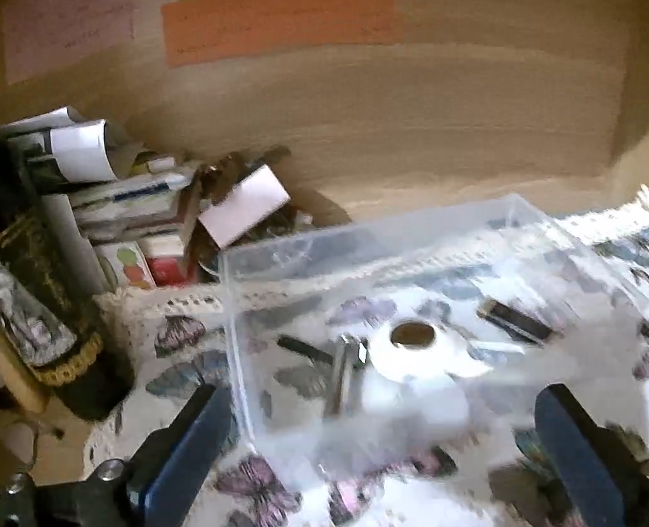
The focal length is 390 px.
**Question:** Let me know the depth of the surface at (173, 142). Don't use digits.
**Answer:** Thirty-four centimetres.

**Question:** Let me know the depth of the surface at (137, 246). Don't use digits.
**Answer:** Twenty-seven centimetres.

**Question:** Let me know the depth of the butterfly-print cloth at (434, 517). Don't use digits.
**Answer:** Eighteen centimetres.

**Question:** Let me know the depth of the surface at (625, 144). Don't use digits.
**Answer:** Thirty-eight centimetres.

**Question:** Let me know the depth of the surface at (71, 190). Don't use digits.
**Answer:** Twenty-six centimetres.

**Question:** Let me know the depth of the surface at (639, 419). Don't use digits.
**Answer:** Nineteen centimetres.

